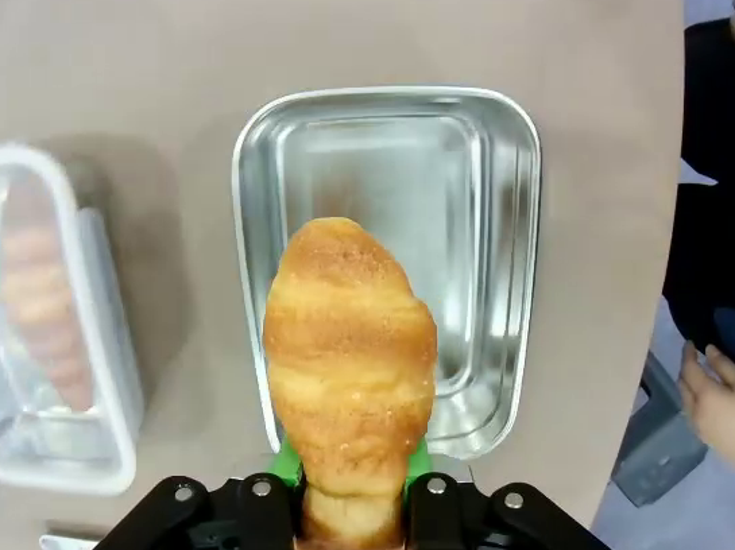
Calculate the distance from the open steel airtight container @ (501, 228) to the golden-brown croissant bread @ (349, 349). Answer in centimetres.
roughly 14.9 centimetres
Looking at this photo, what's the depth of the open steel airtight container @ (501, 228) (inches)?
roughly 9.2 inches
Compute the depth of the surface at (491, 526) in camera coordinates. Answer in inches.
roughly 3.5 inches
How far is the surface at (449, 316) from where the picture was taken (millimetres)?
roughly 276 millimetres
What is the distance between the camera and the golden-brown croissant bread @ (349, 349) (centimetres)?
roughly 10.7 centimetres
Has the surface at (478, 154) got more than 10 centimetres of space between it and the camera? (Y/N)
Y
